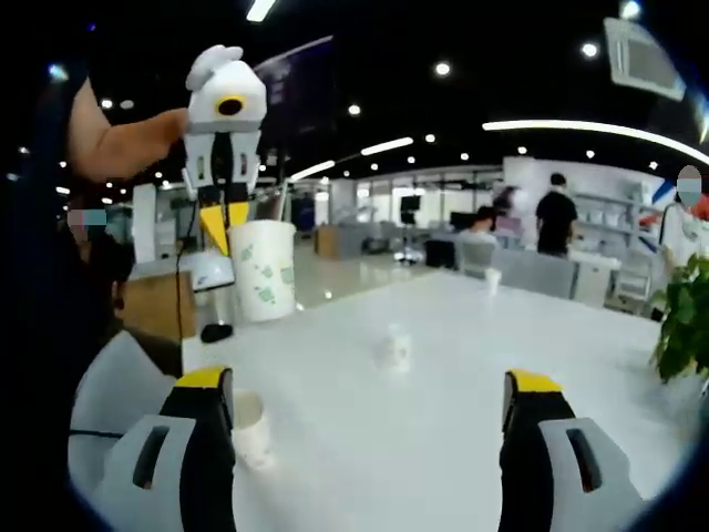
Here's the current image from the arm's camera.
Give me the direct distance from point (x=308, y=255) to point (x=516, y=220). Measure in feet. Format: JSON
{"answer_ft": 16}
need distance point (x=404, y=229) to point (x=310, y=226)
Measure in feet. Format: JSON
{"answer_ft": 8}
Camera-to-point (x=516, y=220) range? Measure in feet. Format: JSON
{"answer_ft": 8}
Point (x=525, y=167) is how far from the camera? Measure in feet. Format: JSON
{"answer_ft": 12}
